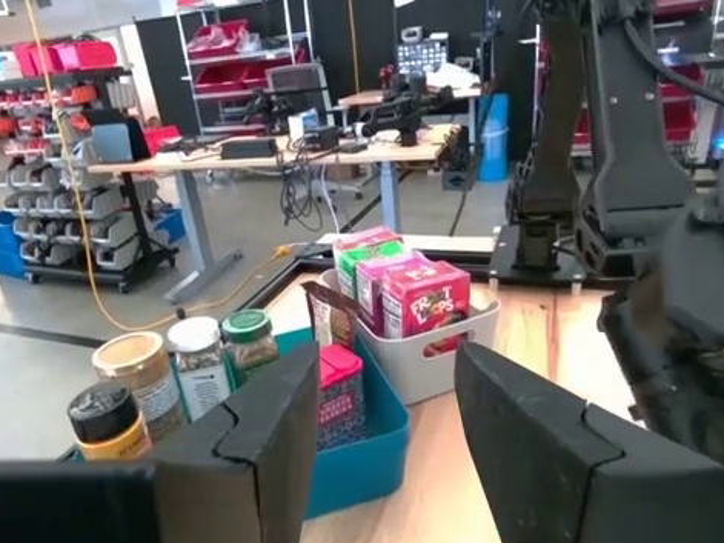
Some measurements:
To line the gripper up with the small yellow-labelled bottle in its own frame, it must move 0.150 metres down.
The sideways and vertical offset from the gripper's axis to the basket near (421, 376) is 0.062 metres to the right and 0.192 metres down.
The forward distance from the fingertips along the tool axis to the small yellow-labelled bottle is 0.202 metres.
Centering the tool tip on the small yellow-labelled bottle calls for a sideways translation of 0.182 metres to the left.
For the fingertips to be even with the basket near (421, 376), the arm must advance 0.321 metres.
